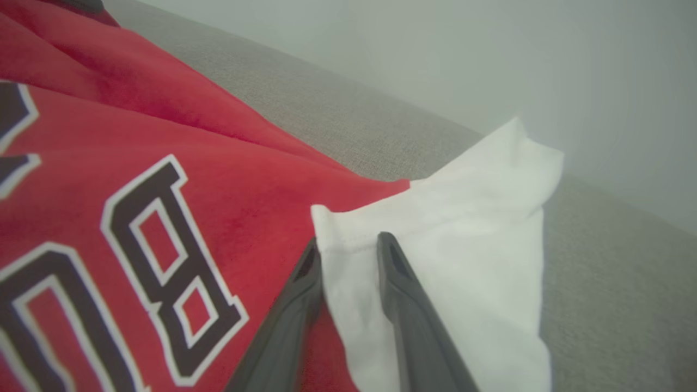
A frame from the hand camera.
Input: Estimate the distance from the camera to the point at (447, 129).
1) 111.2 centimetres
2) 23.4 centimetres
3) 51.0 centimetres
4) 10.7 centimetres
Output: 2) 23.4 centimetres
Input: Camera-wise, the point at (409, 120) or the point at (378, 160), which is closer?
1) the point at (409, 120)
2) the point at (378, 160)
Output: 2) the point at (378, 160)
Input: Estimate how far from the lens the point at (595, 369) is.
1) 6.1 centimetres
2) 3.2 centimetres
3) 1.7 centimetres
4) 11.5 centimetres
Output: 4) 11.5 centimetres
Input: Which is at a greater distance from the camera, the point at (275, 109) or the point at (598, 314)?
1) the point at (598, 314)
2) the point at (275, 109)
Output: 2) the point at (275, 109)
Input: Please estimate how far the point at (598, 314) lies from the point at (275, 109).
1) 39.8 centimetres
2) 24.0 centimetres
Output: 2) 24.0 centimetres
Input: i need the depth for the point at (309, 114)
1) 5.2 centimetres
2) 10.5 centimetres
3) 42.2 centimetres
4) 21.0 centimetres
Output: 4) 21.0 centimetres
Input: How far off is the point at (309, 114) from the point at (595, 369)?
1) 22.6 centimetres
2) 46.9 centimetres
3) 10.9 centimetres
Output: 1) 22.6 centimetres
